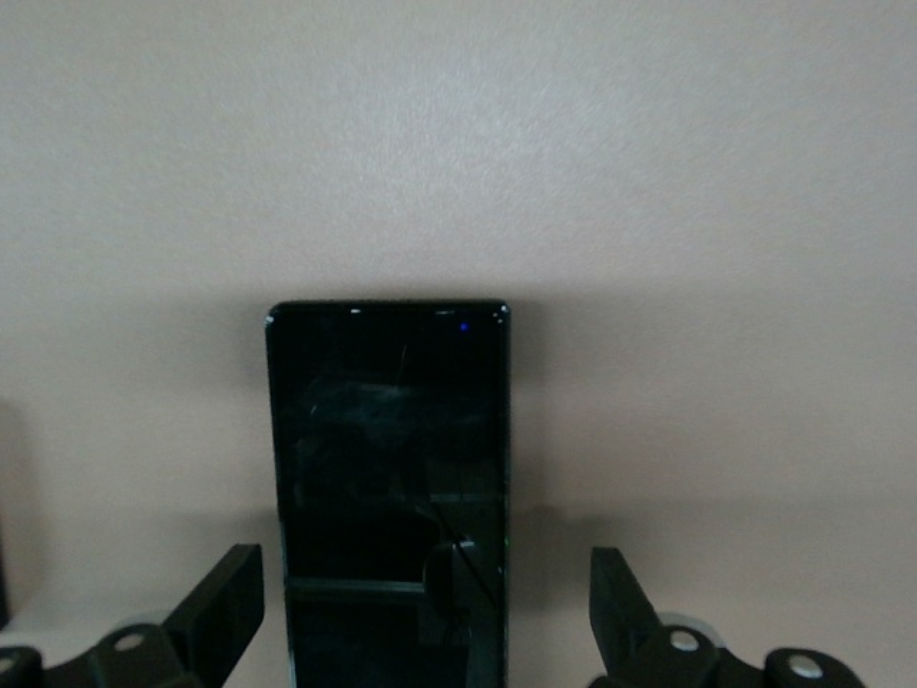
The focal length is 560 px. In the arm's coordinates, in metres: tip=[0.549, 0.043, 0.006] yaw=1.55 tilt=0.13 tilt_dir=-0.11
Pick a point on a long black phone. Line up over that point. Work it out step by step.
Long black phone: at (390, 488)
Going straight down, the gripper lands at: (428, 560)
Offset right in the image ≈ -0.009 m
Offset up in the image ≈ 0.028 m
Image right, in the arm's axes = (cos(yaw), sin(yaw)) = (cos(1.55), sin(1.55)) = (0.021, 1.000)
Image up, in the arm's axes = (-sin(yaw), cos(yaw)) = (-1.000, 0.021)
Move = offset right · image right + offset up · image up = -0.009 · (0.021, 1.000) + 0.028 · (-1.000, 0.021) = (-0.028, -0.008) m
Goal = tip + move = (0.549, 0.043) + (-0.028, -0.008) = (0.521, 0.035) m
Distance to move = √((-0.028)² + (-0.008)²) = 0.029 m
Lined up before moving (within 0.02 m)? 0.029 ≥ 0.02, so no
